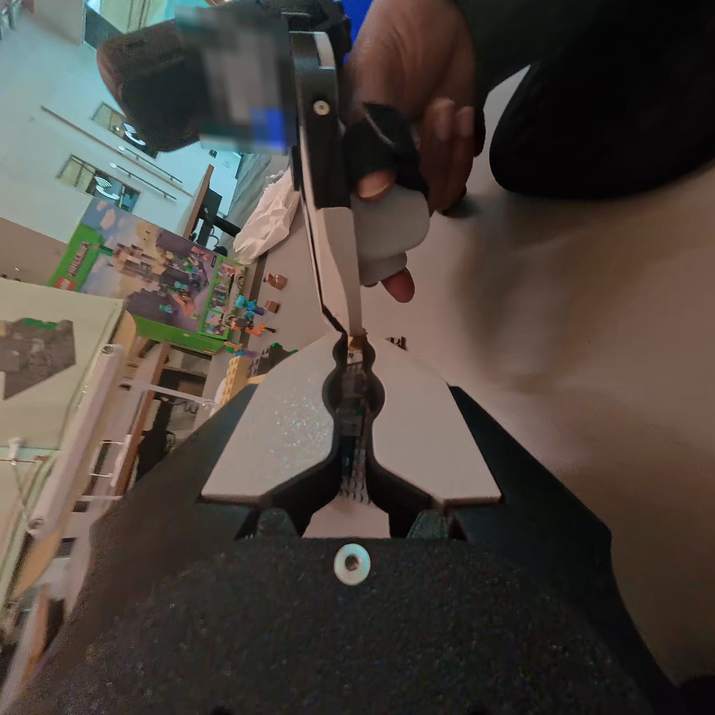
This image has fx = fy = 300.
Question: How far away does pixel <225, 454> sit from the point where this was shot (m)?
Answer: Approximately 0.072 m.

Question: How far away does pixel <594, 369> sit from the point where this was shot (m)?
Answer: Approximately 0.144 m.

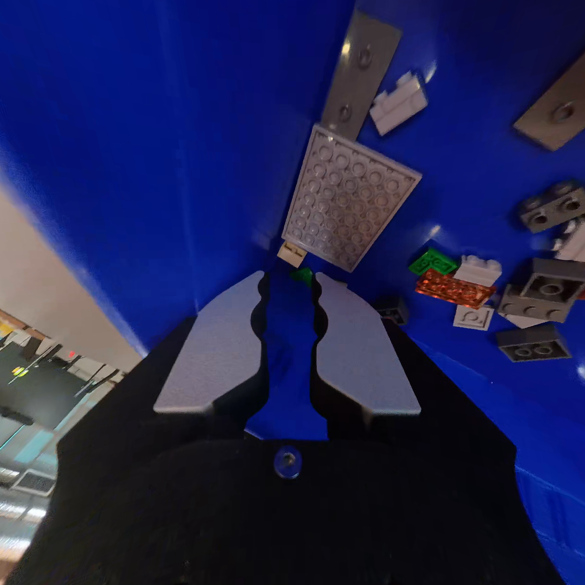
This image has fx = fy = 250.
Question: How far away does pixel <8, 395> sit from the point where this was shot (m)?
Answer: Approximately 4.111 m.

Question: How far away does pixel <4, 225> sit from the point where this was shot (m)?
Answer: Approximately 0.310 m.

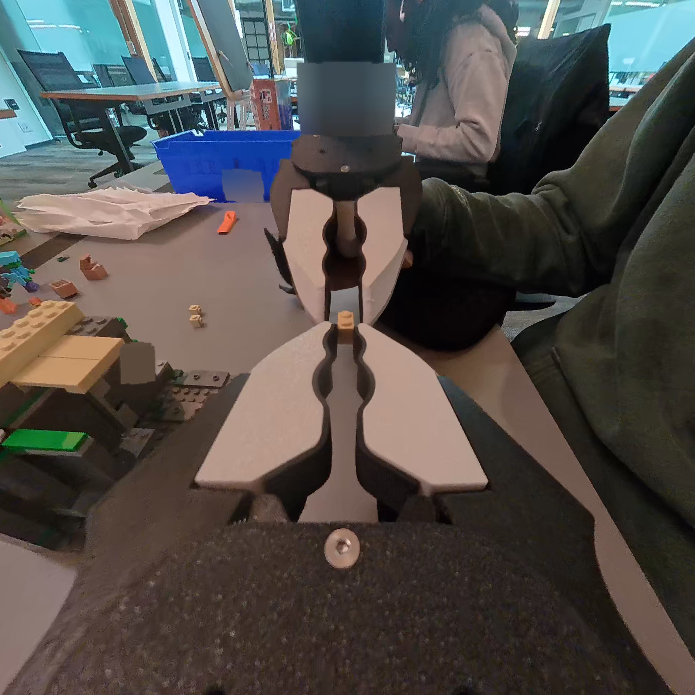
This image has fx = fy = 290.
Question: How far away does pixel <474, 259> sit from the point where this was shot (m)?
Answer: Approximately 0.306 m.

Question: How far away does pixel <303, 438> sit from the point where this was shot (m)?
Answer: Approximately 0.073 m.

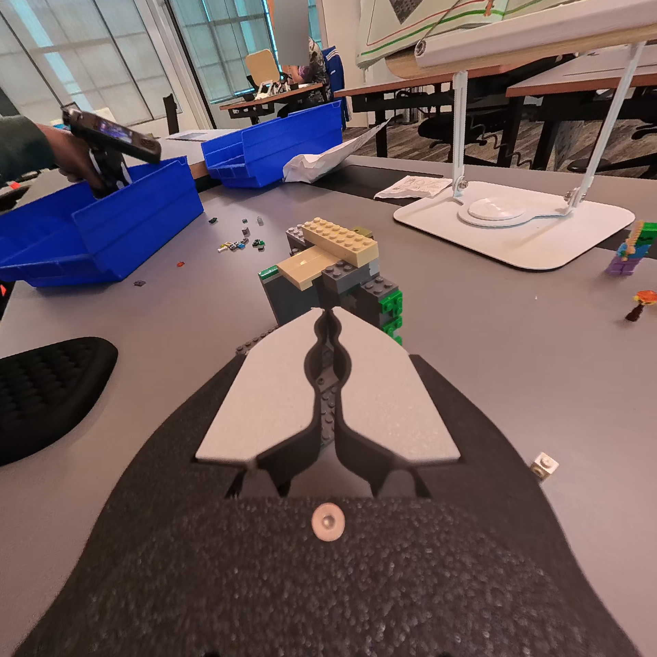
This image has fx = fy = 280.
Question: How far away does pixel <352, 116> sit from the point where this was shot (m)?
Answer: Approximately 4.829 m.

Question: How far away does pixel <322, 167> sit from the point where this was shot (m)?
Answer: Approximately 0.534 m.

